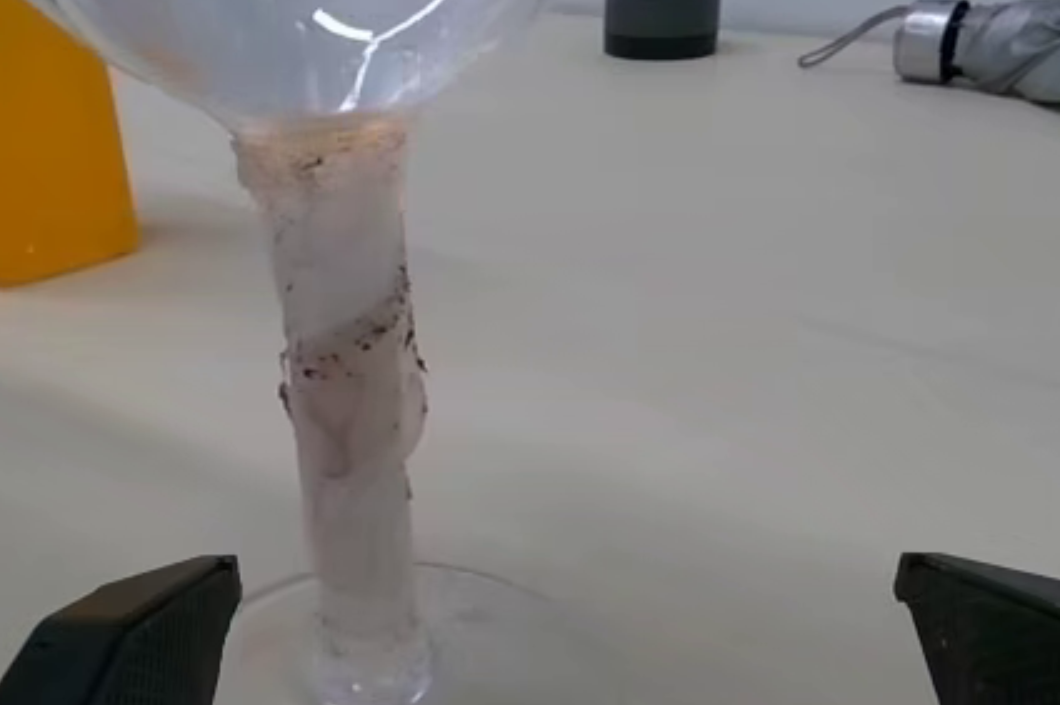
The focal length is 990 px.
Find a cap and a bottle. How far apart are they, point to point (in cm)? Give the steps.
Cap: pixel (658, 16), depth ~ 53.5 cm
Bottle: pixel (1, 103), depth ~ 27.6 cm
Offset in the image plane ~ 27.9 cm
Depth offset = 53.5 - 27.6 = 25.9 cm
Straight-line distance = sqrt(offset in the image plane**2 + depth offset**2) = sqrt(27.9**2 + 25.9**2) = 38.1 cm
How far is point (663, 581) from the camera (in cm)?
16.5
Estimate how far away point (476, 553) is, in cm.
17.3
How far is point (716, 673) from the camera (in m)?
0.146
